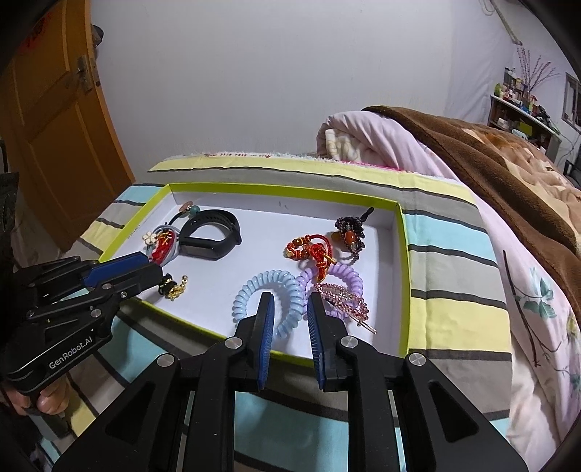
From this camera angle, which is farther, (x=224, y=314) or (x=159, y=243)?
(x=159, y=243)

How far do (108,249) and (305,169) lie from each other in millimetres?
270

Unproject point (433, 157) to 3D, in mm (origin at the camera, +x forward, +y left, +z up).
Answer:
(354, -287, 172)

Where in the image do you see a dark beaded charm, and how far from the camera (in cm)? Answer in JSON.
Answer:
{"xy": [350, 229], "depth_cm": 18.4}

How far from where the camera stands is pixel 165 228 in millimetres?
227

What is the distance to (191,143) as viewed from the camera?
1.076 meters

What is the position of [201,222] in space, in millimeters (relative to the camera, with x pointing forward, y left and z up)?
(231, 95, 24)

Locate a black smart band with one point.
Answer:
(211,232)

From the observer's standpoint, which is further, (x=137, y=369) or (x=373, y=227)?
(x=373, y=227)

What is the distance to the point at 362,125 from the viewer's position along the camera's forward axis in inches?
18.23

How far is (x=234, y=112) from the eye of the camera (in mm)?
1004

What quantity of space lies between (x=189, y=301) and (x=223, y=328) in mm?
42

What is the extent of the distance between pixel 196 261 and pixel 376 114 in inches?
21.94

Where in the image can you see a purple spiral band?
(345, 276)

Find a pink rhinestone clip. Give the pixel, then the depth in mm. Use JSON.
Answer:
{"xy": [345, 298], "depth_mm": 148}

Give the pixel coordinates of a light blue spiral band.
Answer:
(269, 287)

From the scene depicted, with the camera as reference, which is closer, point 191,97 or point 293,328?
point 293,328

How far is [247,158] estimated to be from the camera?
13.54 inches

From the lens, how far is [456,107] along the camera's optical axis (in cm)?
110.4

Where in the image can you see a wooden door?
(55, 127)

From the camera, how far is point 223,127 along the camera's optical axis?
105.6 centimetres

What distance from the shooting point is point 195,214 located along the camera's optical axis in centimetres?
22.6

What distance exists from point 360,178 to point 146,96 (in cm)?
120.2
